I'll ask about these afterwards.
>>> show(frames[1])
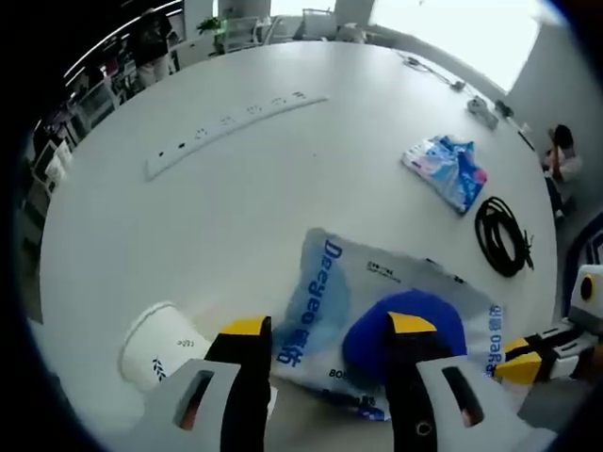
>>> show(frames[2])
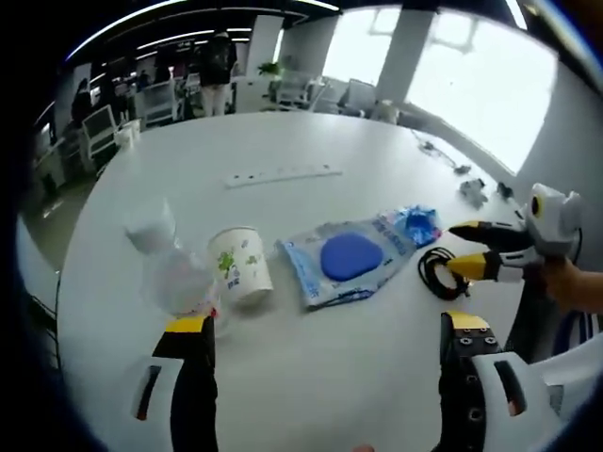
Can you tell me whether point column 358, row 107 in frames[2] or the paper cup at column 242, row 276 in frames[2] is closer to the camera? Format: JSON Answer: {"result": "paper cup at column 242, row 276 in frames[2]"}
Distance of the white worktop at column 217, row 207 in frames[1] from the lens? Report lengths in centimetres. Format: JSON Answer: {"result_cm": 16.6}
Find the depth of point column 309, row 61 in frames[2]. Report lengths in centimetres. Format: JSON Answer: {"result_cm": 356.7}
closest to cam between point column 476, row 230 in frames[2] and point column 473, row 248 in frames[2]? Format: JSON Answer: {"result": "point column 476, row 230 in frames[2]"}
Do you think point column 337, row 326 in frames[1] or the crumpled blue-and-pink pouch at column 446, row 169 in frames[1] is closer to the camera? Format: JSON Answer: {"result": "point column 337, row 326 in frames[1]"}
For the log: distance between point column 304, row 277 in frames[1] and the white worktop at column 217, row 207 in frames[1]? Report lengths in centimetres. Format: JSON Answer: {"result_cm": 11.0}
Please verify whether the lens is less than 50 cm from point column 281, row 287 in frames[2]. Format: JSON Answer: {"result": true}
